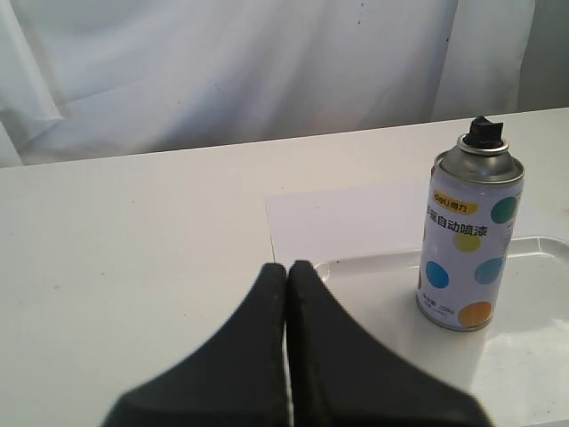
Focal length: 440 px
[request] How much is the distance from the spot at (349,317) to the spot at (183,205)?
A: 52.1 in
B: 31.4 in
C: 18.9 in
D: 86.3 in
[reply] C
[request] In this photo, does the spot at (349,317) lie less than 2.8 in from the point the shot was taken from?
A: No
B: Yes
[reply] A
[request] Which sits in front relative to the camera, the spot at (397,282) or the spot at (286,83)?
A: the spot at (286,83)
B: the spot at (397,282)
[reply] B
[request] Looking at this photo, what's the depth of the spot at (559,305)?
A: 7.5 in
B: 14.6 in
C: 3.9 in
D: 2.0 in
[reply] B
